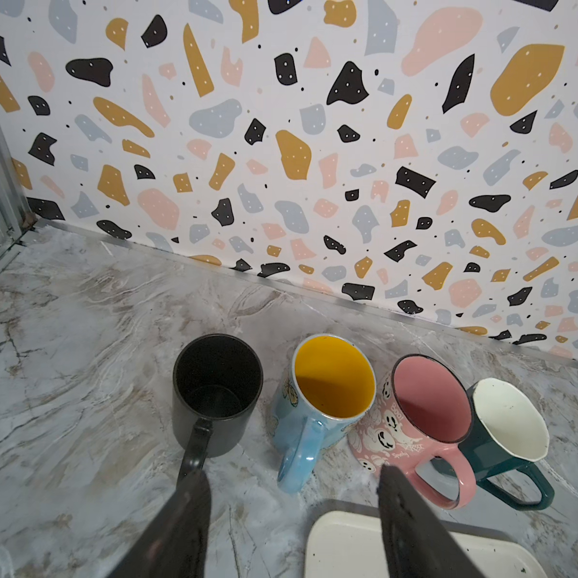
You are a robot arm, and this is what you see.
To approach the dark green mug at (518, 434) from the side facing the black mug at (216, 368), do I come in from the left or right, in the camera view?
left
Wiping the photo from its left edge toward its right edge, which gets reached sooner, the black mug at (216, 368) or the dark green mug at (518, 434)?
the black mug
